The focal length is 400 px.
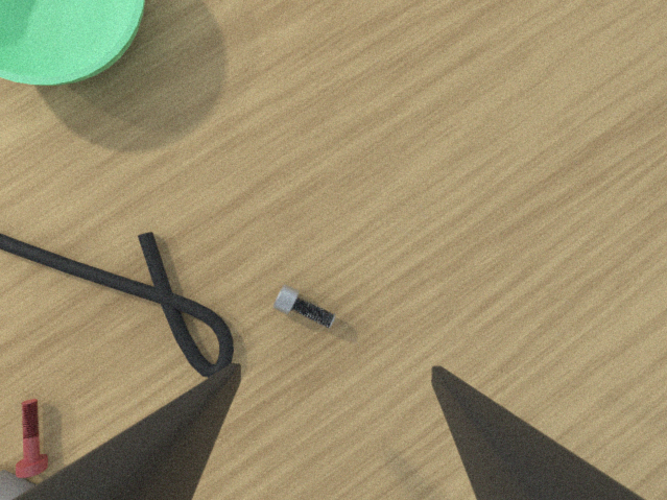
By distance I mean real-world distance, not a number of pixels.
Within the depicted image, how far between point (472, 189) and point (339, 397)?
0.121 metres

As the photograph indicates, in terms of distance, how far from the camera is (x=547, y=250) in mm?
201

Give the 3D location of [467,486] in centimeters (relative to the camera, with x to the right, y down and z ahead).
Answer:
(6.6, 11.8, 19.7)

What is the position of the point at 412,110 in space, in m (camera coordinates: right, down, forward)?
(0.039, -0.069, 0.196)

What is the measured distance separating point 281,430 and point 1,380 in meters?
0.129

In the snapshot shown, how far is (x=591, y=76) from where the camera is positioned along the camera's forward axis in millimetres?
203

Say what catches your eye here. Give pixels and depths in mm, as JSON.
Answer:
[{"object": "bowl", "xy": [64, 38], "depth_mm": 180}, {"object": "bolt", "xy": [305, 307], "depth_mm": 182}]

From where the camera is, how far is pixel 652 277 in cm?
20.5

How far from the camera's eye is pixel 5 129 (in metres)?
0.182

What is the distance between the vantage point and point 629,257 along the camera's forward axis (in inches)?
8.03

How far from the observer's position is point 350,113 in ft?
0.635

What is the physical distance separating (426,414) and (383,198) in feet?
0.356

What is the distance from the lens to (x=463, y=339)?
197 mm

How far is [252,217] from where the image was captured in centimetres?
19.0

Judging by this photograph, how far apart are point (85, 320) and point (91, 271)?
0.081 feet
